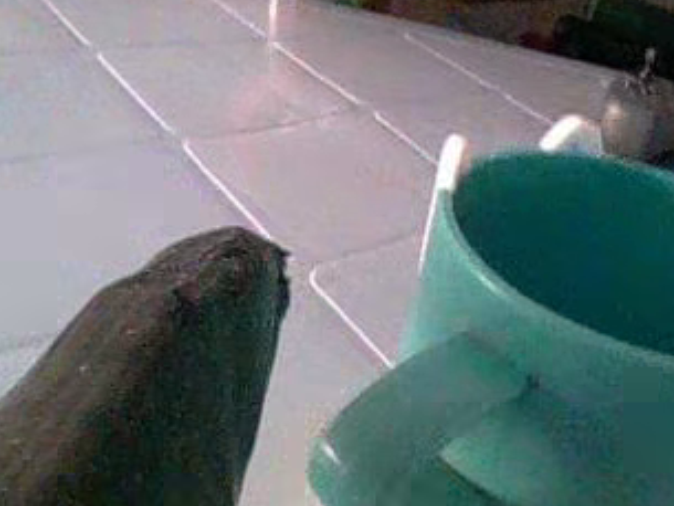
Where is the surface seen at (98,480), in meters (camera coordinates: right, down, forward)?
(-0.016, 0.016, 0.066)

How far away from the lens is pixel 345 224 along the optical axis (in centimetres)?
35.1

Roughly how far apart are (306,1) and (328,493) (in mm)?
538

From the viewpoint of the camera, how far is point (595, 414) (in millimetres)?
141

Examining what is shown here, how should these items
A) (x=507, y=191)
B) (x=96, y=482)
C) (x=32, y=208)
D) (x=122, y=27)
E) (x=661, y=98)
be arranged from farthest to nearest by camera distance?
(x=122, y=27), (x=661, y=98), (x=32, y=208), (x=507, y=191), (x=96, y=482)

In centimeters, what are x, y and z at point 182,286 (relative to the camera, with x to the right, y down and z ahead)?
(-1.4, 0.3, 8.3)

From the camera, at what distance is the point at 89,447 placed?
0.218 ft

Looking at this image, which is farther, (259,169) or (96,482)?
(259,169)

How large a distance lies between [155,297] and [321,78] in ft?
1.396

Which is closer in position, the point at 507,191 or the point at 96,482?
the point at 96,482

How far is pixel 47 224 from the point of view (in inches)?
12.41

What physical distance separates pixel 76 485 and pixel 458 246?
9.8cm

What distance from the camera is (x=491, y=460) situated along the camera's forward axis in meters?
0.156

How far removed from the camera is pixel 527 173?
193 millimetres

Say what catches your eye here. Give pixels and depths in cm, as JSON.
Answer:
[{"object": "teal plastic mug", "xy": [626, 414], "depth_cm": 13.9}]

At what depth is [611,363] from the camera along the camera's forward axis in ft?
0.449

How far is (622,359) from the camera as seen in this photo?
13.6 cm
